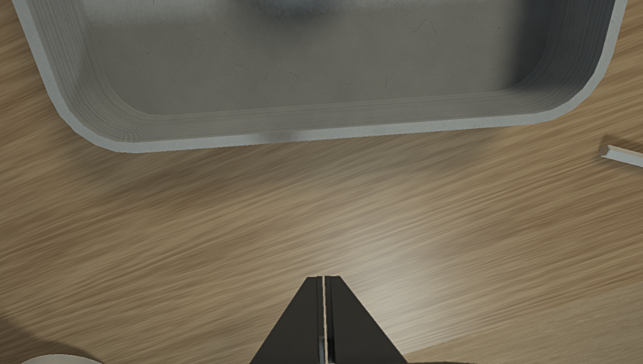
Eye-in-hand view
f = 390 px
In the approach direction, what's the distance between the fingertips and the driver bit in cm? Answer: 7.9cm.
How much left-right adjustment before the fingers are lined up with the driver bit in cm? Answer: Right 16.9cm.
